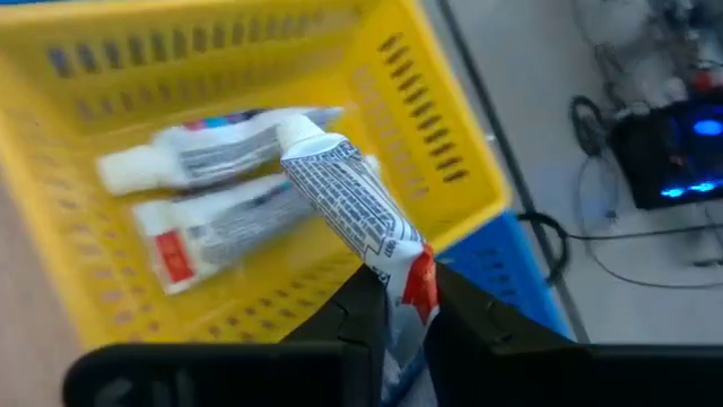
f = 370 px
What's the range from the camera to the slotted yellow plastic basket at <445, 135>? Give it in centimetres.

16.8 cm or so.

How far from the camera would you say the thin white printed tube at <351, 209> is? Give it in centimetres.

8.9 cm.

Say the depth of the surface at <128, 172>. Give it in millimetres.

Its depth is about 139 mm.

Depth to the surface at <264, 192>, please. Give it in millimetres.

Approximately 155 mm.

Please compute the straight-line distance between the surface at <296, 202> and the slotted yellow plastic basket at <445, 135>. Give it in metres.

I'd say 0.073 m.

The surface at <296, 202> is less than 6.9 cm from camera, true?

no

